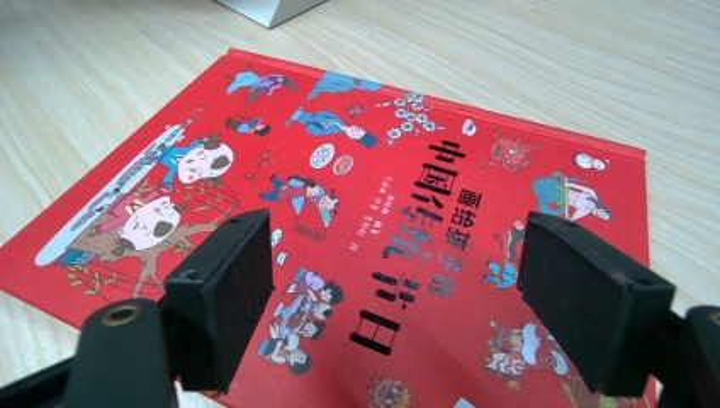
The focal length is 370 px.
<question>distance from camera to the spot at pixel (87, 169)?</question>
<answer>19 centimeters</answer>
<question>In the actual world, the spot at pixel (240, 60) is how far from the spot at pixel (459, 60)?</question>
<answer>14 centimeters</answer>
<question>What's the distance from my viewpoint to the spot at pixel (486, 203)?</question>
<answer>16 centimeters</answer>
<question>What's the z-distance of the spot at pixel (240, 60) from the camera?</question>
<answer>23 centimeters</answer>
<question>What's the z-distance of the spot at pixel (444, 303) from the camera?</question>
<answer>14 centimeters</answer>
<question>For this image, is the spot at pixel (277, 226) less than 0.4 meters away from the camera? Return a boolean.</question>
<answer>true</answer>
